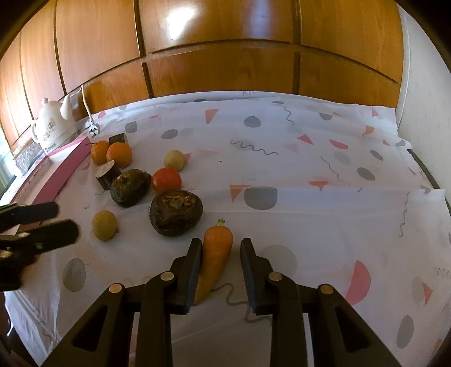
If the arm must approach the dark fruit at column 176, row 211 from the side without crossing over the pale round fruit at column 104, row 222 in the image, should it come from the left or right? right
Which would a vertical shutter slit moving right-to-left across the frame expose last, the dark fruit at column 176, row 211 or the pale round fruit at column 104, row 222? the pale round fruit
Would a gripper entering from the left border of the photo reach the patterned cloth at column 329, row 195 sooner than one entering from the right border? no
